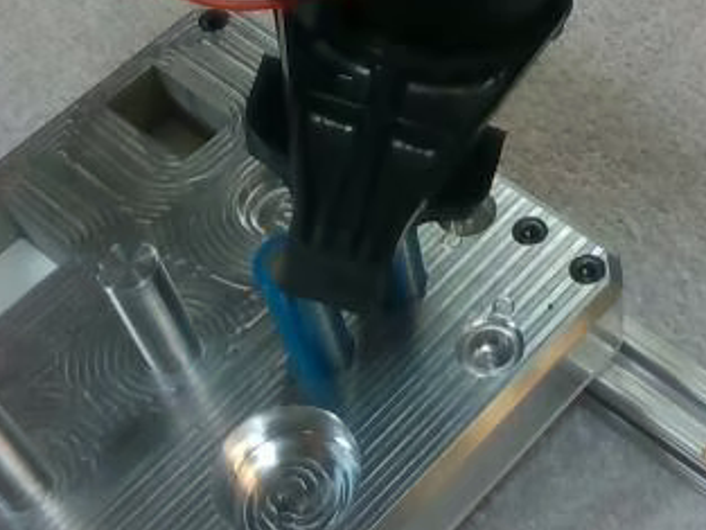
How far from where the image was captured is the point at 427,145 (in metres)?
0.28

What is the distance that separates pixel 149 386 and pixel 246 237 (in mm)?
55

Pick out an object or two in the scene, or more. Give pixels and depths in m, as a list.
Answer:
- bright blue cylinder (301, 325): 0.367 m
- machined metal fixture (400, 477): 0.366 m

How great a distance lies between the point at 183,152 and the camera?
0.45 meters

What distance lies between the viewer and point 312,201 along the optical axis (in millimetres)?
266

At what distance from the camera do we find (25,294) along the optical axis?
0.42 meters

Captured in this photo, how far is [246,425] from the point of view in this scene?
38.3cm

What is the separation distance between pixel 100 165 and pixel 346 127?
187mm

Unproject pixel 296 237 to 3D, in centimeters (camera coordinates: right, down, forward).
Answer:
(-1.1, -0.5, 26.6)

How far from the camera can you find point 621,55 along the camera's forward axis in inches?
20.14

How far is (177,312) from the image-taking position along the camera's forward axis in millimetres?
385

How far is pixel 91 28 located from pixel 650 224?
24.1 centimetres

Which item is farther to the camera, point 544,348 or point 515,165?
point 515,165

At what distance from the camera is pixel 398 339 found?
39.0 cm

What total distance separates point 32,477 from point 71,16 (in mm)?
252

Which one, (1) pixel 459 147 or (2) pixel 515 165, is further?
(2) pixel 515 165

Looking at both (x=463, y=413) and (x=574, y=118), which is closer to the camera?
(x=463, y=413)

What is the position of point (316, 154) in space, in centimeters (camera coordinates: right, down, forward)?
(-0.7, -2.2, 27.1)
